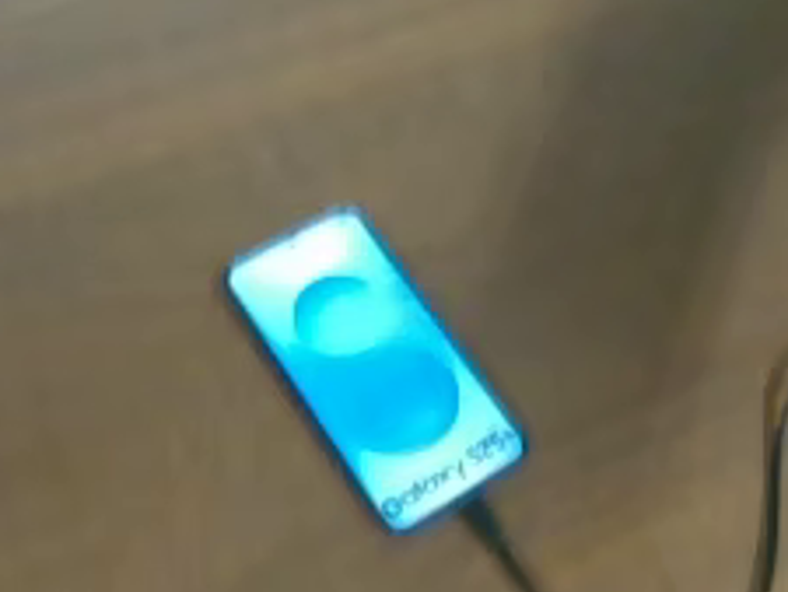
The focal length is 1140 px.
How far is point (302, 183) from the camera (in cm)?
58.7
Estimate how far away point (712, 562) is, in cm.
51.5
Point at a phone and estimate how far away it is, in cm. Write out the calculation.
Position in the image: (408, 411)
Endpoints: (308, 407), (437, 322)
Span in pixels = sqrt((437 - 308)^2 + (407 - 322)^2) = 154 px
Real span: about 7.3 cm
Distance from the camera = focal length * real span / span in pixels = 1140 * 7.3 / 154 = 54.0 cm
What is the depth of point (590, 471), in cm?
52.9
